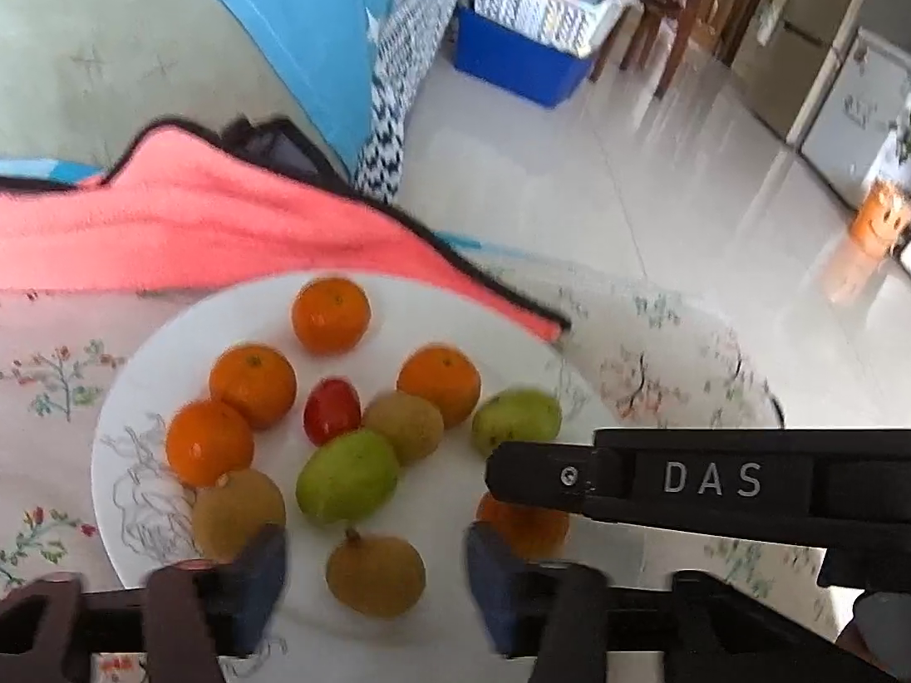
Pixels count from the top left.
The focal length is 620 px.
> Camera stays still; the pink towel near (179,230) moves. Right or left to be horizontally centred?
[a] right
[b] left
[a]
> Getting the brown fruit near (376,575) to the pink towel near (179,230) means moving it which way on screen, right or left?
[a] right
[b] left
[b]
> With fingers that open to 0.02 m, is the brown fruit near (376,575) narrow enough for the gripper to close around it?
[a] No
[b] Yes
[a]
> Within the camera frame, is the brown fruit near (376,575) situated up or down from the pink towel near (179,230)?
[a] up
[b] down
[b]
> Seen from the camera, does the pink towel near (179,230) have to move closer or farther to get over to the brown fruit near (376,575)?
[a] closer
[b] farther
[a]
